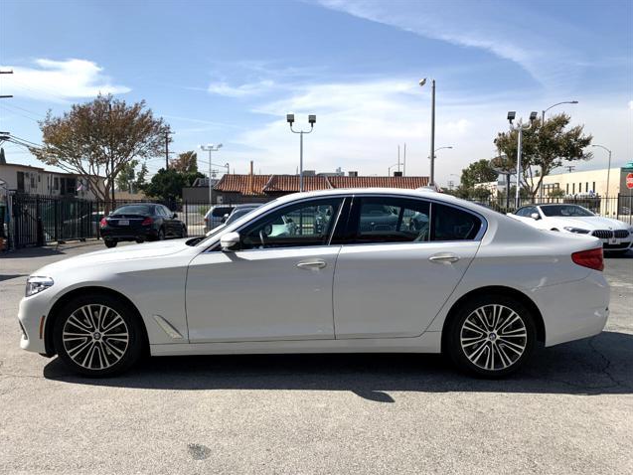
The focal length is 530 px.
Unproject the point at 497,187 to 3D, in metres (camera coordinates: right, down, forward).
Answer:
(26.33, -7.30, 77.27)

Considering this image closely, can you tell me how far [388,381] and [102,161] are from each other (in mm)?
32380

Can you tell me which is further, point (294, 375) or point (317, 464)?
point (294, 375)

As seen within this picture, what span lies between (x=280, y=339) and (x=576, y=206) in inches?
562

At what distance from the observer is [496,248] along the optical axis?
4.44m

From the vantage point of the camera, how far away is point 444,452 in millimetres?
3284

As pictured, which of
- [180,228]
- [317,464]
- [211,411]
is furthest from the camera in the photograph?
[180,228]

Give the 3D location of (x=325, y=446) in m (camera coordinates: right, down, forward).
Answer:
(0.06, 1.32, 3.35)

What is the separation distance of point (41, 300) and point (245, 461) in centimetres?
239

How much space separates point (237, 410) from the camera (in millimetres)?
3898

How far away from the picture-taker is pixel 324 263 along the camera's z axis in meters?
4.33

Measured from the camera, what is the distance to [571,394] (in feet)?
13.9

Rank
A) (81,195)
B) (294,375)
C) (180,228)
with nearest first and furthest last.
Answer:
1. (294,375)
2. (180,228)
3. (81,195)

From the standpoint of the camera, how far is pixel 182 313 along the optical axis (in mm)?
4362

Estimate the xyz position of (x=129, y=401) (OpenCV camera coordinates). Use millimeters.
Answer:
(-1432, 1261, 4065)

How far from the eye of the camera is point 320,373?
15.4 feet

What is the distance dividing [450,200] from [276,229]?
61.1 inches

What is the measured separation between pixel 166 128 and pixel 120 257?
3255cm

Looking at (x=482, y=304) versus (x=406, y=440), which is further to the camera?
(x=482, y=304)

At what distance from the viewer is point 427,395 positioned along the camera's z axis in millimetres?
4196

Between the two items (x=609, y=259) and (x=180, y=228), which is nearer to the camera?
(x=609, y=259)

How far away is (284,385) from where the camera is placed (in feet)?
14.5

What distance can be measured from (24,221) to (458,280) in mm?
17428
